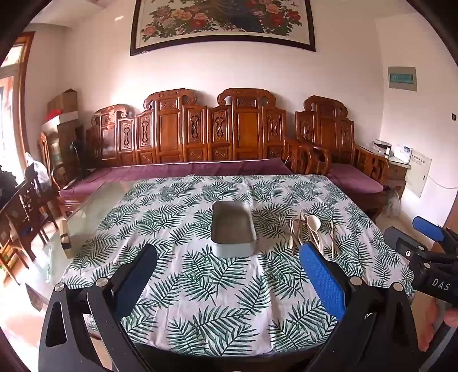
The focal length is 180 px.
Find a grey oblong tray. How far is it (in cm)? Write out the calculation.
Location: (232, 227)
Edges: (211, 229), (254, 228)
Span in pixels = √((254 − 211)² + (229 − 228)²) = 43 px
Real span ≈ 13.8 cm
Depth = focal length × real span / span in pixels = 180 × 13.8 / 43 = 57.8 cm
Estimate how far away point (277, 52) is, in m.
1.20
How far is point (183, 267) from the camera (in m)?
0.43
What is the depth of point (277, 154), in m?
1.53
